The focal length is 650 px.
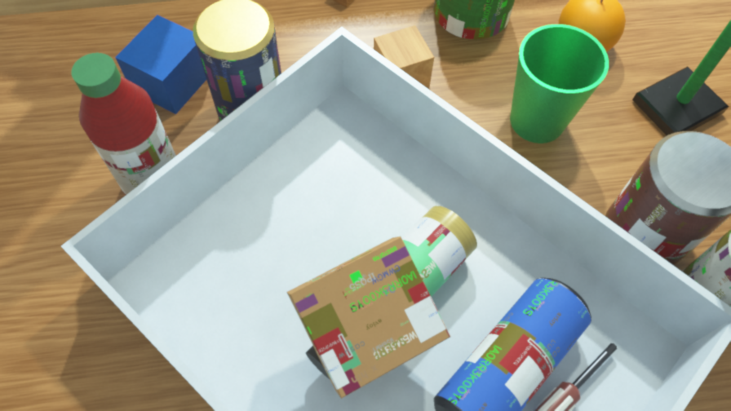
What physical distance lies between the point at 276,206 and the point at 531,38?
27.0 centimetres

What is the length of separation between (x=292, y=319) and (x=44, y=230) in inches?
9.30

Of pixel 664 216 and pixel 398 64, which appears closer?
pixel 664 216

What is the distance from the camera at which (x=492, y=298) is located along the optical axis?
1.779 feet

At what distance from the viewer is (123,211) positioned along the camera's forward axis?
0.501 meters

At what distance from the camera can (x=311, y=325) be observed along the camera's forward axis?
1.455 feet

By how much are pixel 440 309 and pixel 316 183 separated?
0.160 metres

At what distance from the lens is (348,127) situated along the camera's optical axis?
62.2 centimetres

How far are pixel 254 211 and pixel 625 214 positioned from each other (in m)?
0.315

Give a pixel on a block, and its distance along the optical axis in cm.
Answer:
(407, 53), 61.4 cm

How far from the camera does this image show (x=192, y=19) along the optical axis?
0.688 m

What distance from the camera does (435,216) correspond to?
20.66 inches

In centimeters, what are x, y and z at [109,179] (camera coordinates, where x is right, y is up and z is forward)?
(-23.5, 2.4, 59.4)

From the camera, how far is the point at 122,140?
0.487 m

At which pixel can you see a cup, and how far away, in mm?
[558,68], 605 mm

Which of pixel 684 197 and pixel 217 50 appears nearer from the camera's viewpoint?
pixel 684 197

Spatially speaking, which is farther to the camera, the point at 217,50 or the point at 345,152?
the point at 345,152

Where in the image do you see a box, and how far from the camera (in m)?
[369, 315], 0.451 m

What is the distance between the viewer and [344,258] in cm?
55.7

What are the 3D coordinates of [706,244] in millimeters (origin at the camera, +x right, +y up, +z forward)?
(301, -34, 572)
